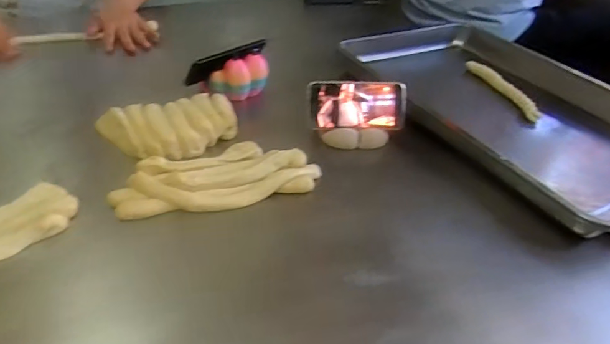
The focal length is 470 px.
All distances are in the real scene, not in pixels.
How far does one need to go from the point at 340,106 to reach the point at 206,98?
8.39 inches

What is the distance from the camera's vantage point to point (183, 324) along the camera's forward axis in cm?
58.3

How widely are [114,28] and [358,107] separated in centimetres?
56.3

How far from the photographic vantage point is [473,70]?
40.55 inches

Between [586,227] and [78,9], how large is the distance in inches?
46.47

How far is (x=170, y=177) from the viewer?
595 millimetres

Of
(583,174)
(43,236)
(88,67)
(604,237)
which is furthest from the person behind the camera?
(88,67)

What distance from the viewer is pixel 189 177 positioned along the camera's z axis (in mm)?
600

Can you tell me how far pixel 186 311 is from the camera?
58.6cm

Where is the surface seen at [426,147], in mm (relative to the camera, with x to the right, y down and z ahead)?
(195, -39, 784)

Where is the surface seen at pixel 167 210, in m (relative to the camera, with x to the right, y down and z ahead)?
(-0.174, 0.049, 0.585)

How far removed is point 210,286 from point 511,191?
453 mm

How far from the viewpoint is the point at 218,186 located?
609 mm

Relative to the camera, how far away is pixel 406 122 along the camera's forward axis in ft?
2.627

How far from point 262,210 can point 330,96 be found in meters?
0.232

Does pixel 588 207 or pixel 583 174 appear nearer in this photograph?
pixel 588 207

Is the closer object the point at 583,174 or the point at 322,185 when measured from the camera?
the point at 322,185

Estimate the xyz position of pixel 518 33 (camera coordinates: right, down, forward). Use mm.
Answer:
(612, -397, 1429)

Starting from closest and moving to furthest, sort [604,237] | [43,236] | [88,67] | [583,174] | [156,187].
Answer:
[43,236] → [156,187] → [604,237] → [583,174] → [88,67]

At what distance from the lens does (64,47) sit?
96.4cm

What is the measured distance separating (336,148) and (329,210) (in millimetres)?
133

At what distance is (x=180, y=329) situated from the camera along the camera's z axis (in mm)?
581

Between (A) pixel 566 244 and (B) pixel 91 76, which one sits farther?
(B) pixel 91 76
